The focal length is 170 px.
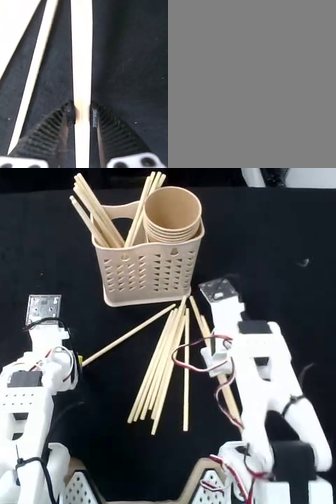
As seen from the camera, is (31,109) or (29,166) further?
(31,109)

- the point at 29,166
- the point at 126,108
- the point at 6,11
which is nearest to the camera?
the point at 29,166

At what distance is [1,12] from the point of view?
124 millimetres

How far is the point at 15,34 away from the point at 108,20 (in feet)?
0.224

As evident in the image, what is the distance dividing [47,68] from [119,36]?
0.061m

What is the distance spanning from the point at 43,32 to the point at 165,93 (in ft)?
0.357

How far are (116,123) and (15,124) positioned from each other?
0.096 metres

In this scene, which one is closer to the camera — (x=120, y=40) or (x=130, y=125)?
(x=120, y=40)

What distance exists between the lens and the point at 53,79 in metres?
0.142

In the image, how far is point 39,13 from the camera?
12.5cm

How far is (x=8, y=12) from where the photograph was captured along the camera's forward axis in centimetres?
12.4

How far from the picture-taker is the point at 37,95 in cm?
14.7

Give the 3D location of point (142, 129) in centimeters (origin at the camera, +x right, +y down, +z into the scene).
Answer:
(5.3, 4.1, 15.5)

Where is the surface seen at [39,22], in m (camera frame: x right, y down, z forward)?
(-0.032, -0.044, 0.127)

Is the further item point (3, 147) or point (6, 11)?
point (3, 147)

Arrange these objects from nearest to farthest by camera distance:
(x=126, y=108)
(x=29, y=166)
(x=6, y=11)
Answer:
(x=29, y=166)
(x=6, y=11)
(x=126, y=108)

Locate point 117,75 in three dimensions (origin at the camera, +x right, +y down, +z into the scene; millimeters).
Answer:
(27, -7, 139)

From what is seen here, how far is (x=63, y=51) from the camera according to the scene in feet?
0.441

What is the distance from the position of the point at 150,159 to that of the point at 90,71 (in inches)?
3.08

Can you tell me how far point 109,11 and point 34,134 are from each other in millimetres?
96

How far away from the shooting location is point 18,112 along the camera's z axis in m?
0.153

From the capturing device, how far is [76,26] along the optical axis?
0.125 m

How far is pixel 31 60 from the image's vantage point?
5.39 inches
